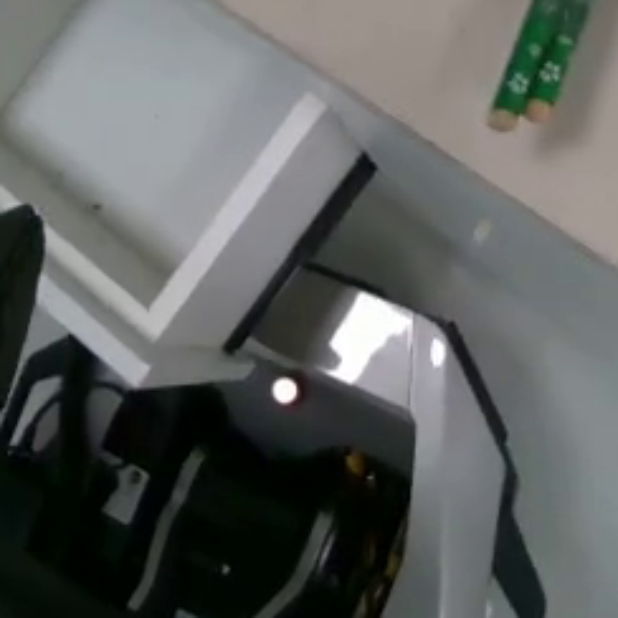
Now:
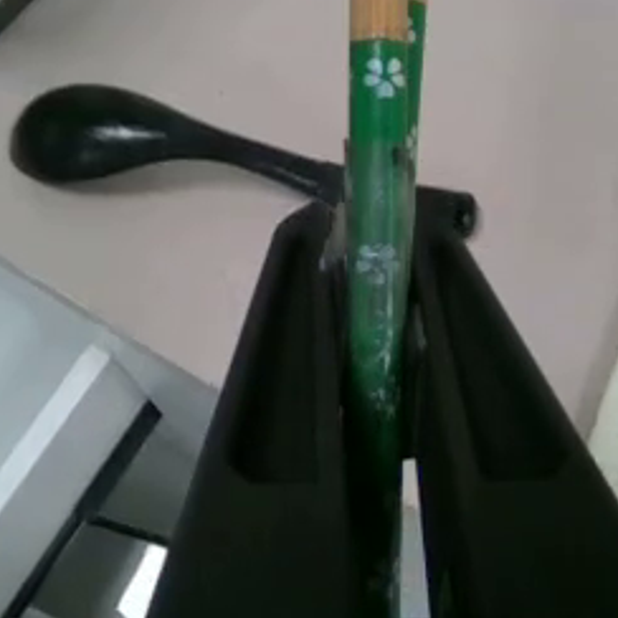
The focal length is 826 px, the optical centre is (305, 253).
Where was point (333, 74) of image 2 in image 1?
out of view
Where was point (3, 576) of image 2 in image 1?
[226, 308]
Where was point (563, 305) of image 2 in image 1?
out of view
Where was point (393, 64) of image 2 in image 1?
moved
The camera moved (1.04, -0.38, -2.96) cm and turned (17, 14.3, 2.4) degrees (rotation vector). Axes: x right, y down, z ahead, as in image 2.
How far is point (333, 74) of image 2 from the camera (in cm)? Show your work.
In image 1: out of view, so can't triangulate
Depth by eye ~ 31.6 cm
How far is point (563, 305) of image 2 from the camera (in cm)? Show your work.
In image 1: out of view, so can't triangulate
Depth by eye ~ 27.8 cm
